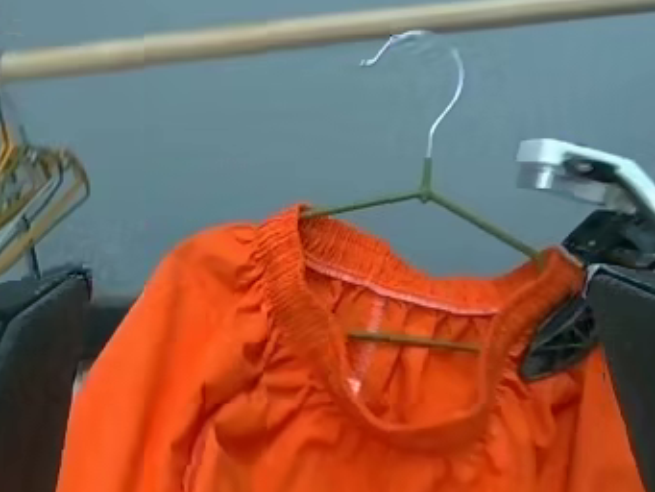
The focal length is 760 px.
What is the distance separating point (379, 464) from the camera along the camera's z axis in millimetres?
392

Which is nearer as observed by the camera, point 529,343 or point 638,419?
point 638,419

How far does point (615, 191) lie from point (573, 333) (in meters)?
0.085

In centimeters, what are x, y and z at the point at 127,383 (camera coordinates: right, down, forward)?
(-9.5, 6.5, 35.1)

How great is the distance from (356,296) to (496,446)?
4.17 inches

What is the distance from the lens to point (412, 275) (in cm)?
41.2

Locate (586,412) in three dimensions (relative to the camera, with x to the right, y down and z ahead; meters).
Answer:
(0.134, 0.087, 0.404)

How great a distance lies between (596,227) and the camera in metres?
0.420

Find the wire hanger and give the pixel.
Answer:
(431, 164)

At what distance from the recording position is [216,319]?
15.05 inches

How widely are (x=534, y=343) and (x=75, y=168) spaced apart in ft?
1.977

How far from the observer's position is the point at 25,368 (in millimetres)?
76

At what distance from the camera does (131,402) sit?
347 mm

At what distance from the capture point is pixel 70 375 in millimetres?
91

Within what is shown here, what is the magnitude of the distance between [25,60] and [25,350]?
66.0 cm

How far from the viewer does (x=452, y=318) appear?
1.360ft

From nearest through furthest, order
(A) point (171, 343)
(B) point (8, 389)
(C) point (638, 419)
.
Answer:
(B) point (8, 389) < (C) point (638, 419) < (A) point (171, 343)
